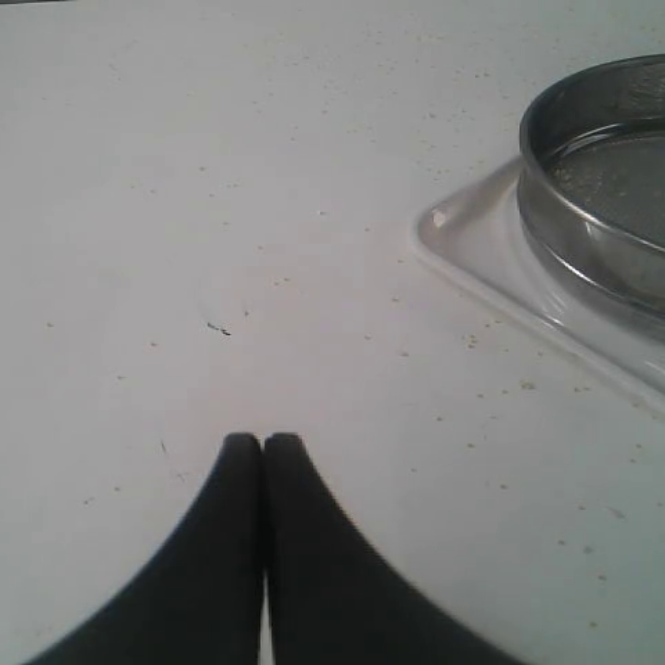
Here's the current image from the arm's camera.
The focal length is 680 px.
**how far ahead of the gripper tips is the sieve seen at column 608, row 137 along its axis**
31.2 centimeters

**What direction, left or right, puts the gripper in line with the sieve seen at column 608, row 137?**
Right

